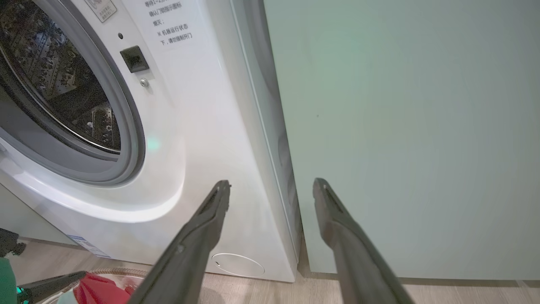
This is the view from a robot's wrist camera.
Based on this photo, what's the distance between the pale green cabinet at (400, 126) and the grey seal at (126, 139)? Answer: That's roughly 315 mm.
For the white washing machine at (202, 126) and the grey seal at (126, 139), whose distance to the camera is larger? Answer: The grey seal, I'd say.
Compute the depth of the point at (363, 177) in camera coordinates. Answer: Around 223 mm.
Kindly provide the distance between the point at (417, 158) and the white washing machine at (202, 126). Answer: The distance is about 215 mm.
What is the Euclidean distance between the point at (57, 233) and the point at (271, 39)? Answer: I get 768 mm.
does the point at (299, 56) sit further than 300 mm away from the lens
(Y/N) Answer: N
